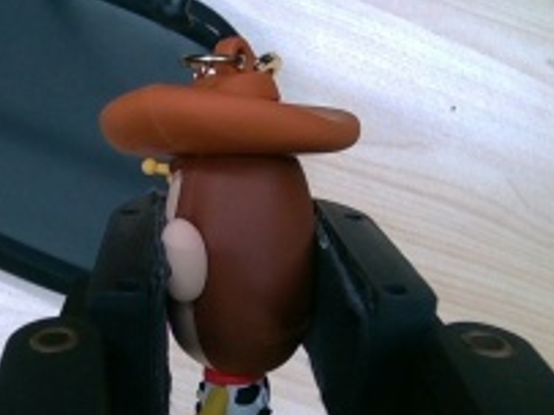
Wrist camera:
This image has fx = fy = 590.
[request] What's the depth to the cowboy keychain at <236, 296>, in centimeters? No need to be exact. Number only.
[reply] 9
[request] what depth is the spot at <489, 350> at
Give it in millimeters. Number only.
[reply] 76
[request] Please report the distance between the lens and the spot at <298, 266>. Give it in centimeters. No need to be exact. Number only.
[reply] 9
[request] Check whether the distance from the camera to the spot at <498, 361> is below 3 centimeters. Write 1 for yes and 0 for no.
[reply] 0
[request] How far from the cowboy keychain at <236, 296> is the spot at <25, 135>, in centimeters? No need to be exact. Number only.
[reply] 24
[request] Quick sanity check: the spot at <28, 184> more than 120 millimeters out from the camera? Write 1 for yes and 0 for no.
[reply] 1
